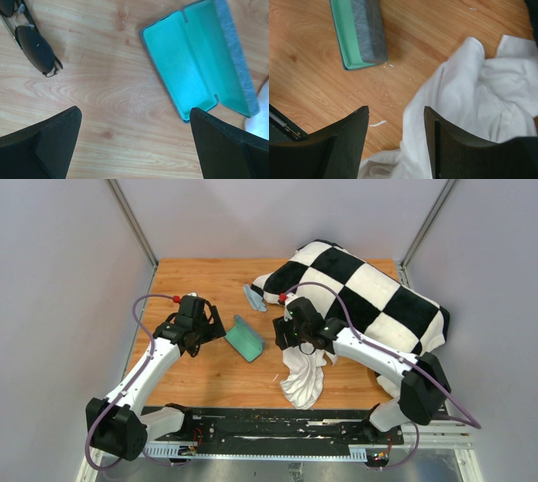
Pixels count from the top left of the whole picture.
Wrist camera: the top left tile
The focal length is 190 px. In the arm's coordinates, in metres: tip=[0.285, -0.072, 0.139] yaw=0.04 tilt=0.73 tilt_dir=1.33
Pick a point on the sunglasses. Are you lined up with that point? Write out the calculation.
Sunglasses: at (23, 28)
Going straight down, the gripper lands at: (115, 83)
Error right in the picture ≈ -0.105 m
Error up in the picture ≈ 0.070 m
Picture right, in the arm's axes = (cos(yaw), sin(yaw)) = (cos(0.04), sin(0.04)) = (0.999, 0.040)
Picture up, in the arm's axes = (-sin(yaw), cos(yaw)) = (-0.040, 0.999)
Move = error right * picture right + error up * picture up = -0.105 * (0.999, 0.040) + 0.070 * (-0.040, 0.999) = (-0.108, 0.066) m
Target = tip + move = (0.285, -0.072) + (-0.108, 0.066) = (0.177, -0.006) m
Distance to move = sqrt((-0.108)^2 + 0.066^2) = 0.127 m
Lined up (within 0.02 m)? 0.127 >= 0.02, so no
